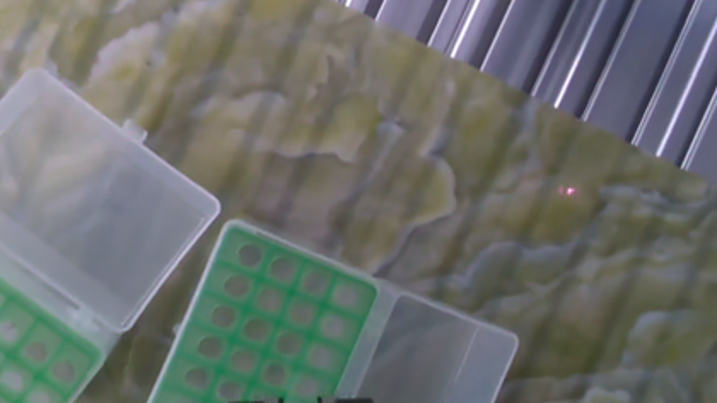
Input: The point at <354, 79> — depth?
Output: 20.5 in
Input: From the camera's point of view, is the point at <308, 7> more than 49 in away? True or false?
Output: false
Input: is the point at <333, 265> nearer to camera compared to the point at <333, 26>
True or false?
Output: true
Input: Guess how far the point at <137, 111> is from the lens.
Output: 19.8 in
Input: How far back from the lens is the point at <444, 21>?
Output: 20.8 in
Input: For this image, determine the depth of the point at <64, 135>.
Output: 19.5 in
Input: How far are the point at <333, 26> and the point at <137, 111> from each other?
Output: 5.6 in
